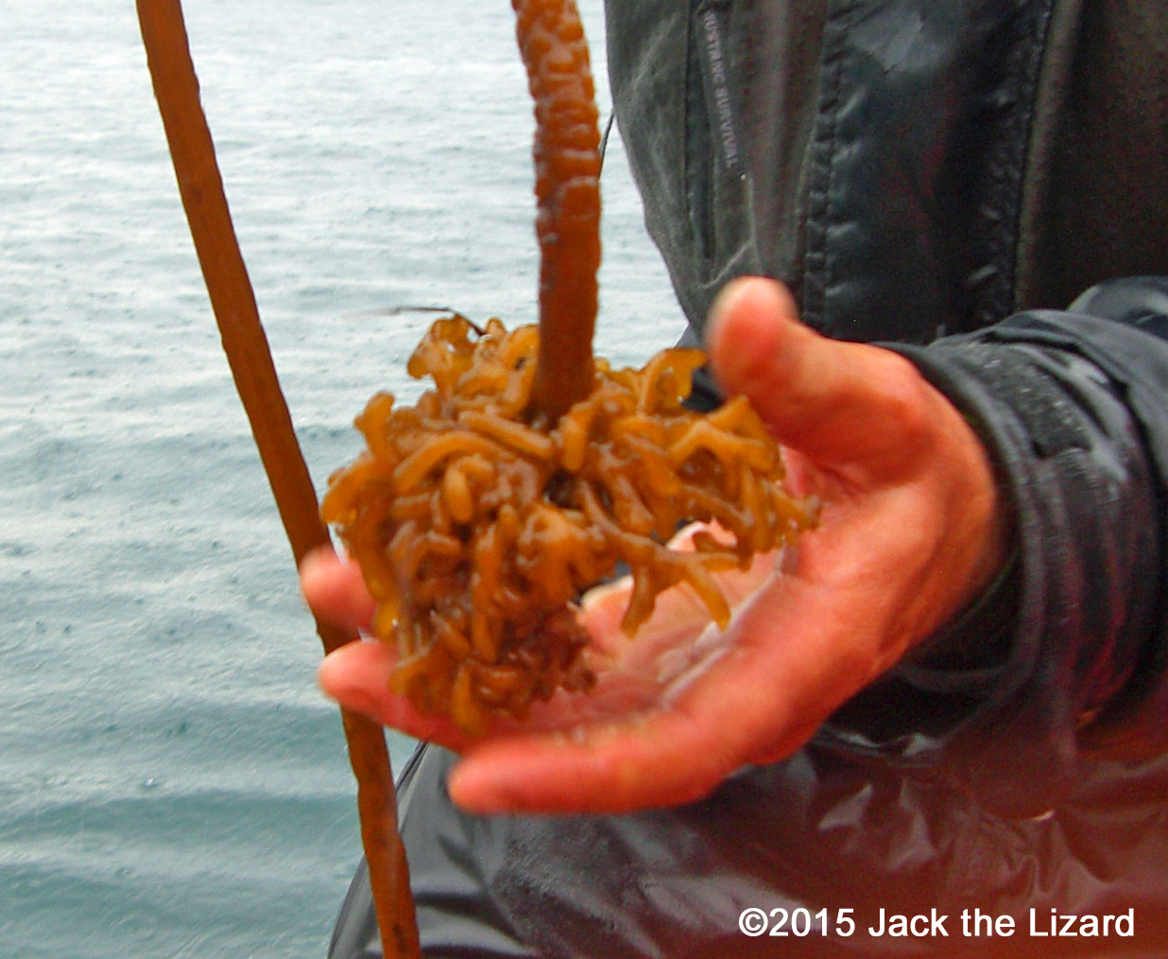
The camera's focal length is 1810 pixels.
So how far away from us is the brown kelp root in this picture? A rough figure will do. 44 cm
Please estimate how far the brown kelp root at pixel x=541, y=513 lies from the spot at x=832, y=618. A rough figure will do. 10 cm
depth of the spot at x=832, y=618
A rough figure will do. 49 cm
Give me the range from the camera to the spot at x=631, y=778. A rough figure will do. 46 cm
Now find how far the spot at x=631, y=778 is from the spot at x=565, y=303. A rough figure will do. 13 cm
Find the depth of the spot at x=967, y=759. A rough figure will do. 56 cm
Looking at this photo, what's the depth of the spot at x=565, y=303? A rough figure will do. 41 cm
